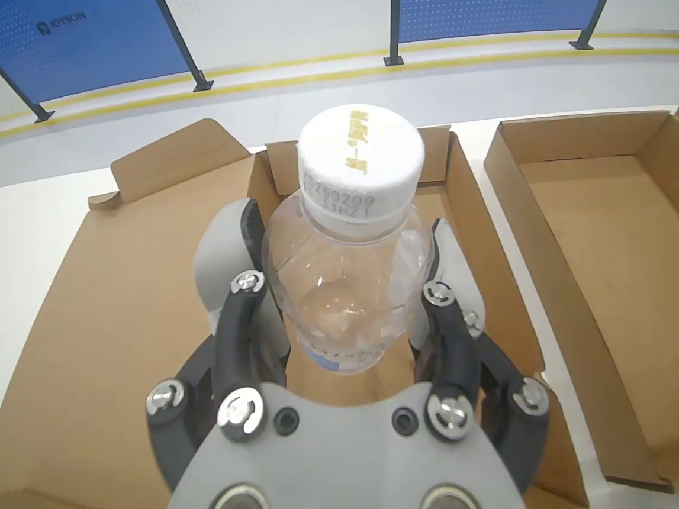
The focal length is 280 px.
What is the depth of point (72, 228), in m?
0.36
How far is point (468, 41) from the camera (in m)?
2.05
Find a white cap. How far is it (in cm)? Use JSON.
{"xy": [360, 155], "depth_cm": 7.7}
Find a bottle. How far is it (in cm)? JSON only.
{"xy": [347, 251], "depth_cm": 9.4}
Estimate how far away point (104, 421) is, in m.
0.20
